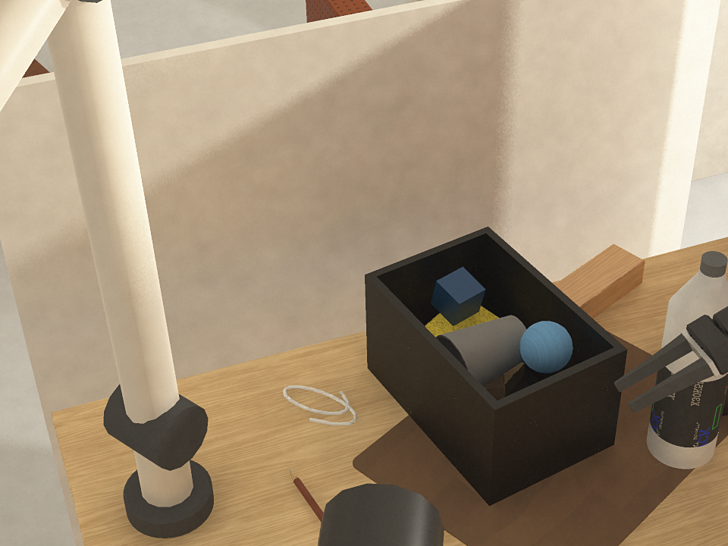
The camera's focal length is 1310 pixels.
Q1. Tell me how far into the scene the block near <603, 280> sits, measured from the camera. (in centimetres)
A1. Around 193 centimetres

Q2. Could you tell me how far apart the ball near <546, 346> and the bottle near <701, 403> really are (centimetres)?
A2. Around 20 centimetres

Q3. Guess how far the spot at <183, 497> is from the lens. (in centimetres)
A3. Around 163 centimetres

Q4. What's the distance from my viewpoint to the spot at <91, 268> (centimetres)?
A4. Around 190 centimetres

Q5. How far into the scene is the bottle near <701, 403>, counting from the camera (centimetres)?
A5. Around 162 centimetres

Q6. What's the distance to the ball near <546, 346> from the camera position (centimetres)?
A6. Around 164 centimetres

